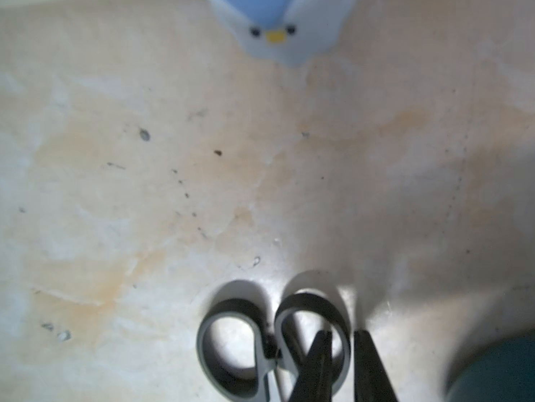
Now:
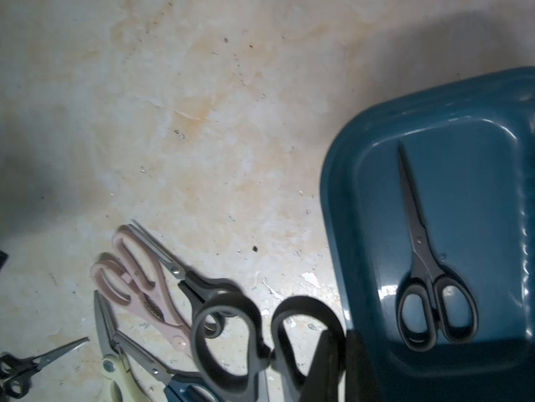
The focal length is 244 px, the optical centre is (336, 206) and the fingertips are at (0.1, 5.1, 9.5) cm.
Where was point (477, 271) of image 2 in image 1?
out of view
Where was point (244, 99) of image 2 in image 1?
[209, 264]
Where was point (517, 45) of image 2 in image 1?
out of view
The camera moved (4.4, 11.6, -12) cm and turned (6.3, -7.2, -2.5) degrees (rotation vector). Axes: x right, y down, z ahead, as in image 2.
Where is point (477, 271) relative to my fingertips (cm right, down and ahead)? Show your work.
Match in image 1: out of view, so can't triangulate
Depth by eye ≈ 21.2 cm
Right of the camera ≈ 12.3 cm
Down from the camera ≈ 5.3 cm
Offset = (right, down, depth) - fingertips = (12.3, 5.3, 21.2) - (0.1, 5.1, 9.5) = (12.2, 0.2, 11.7) cm
Would the fingertips close on that exact spot? no
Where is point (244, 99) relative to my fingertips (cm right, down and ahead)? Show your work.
Match in image 1: (209, 264)
Lens distortion: small
With the camera's turn undone = (209, 264) rotated by (-6.3, 7.2, 2.5) degrees = (240, 284)
Shift in y = 284 - 99 = 185 px
Pixels from centre = 284 - 206 = 78 px
Depth = (focal length × move down - pixels from centre × move ahead) / shift = (244 × 11.6 - 78 × (-12)) / 185 = (2830.4 - (-936)) / 185 = 3766.4 / 185 = 20.4 cm
Right of the camera ≈ -7.7 cm
Down from the camera ≈ -8.3 cm
Offset = (right, down, depth) - fingertips = (-7.7, -8.3, 20.4) - (0.1, 5.1, 9.5) = (-7.8, -13.4, 10.9) cm
Would the fingertips close on that exact spot? no
